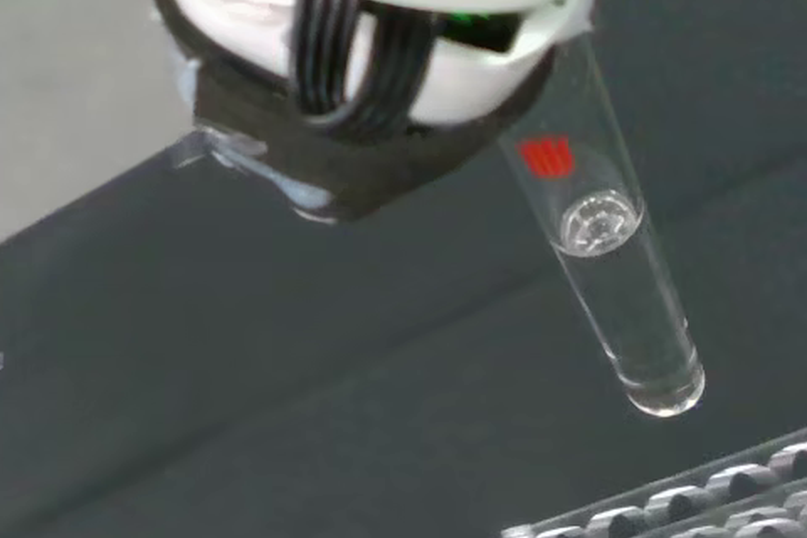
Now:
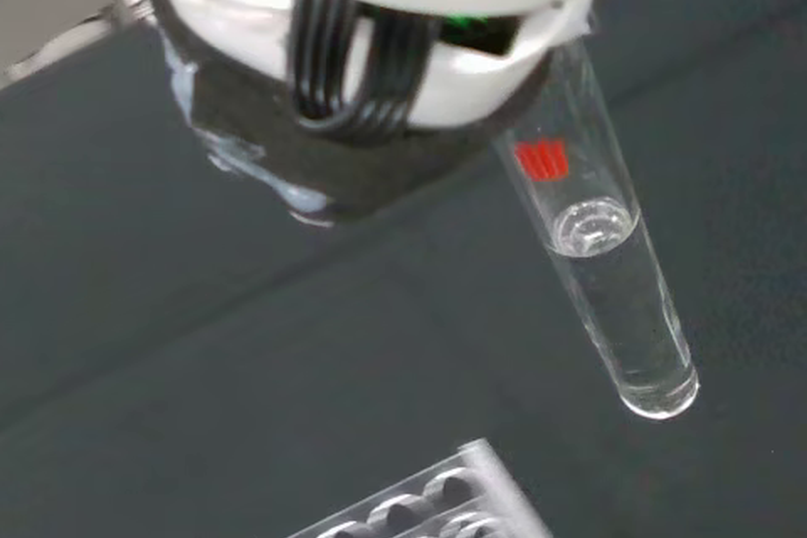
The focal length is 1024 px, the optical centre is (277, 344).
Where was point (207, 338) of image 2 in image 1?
[763, 197]
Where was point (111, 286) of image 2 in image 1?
[640, 147]
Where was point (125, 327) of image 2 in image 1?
[661, 187]
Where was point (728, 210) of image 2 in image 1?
out of view
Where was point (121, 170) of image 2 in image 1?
[639, 30]
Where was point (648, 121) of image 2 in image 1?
out of view
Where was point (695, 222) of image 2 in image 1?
out of view
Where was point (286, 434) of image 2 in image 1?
out of view
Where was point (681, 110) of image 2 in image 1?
out of view
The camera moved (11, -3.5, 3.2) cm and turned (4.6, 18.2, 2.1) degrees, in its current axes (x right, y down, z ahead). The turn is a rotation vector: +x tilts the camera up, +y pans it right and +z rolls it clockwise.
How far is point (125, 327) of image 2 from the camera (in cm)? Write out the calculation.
Same point in image 1: (661, 187)
Lens distortion: small
Corrected for the turn = (661, 187) rotated by (-4.6, -18.2, -2.1) degrees = (313, 271)
Shift in x = 313 - 125 = 188 px
Pixels from centre = 313 - 277 = 36 px
Depth = (focal length * move right - pixels from centre * move ahead) / shift = (1024 * 11 - 36 * 3.2) / 188 = (11264 - 115.2) / 188 = 11148.8 / 188 = 59.3 cm
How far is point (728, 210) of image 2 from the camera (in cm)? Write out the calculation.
Same point in image 1: out of view, so can't triangulate
Depth by eye ~ 53.0 cm
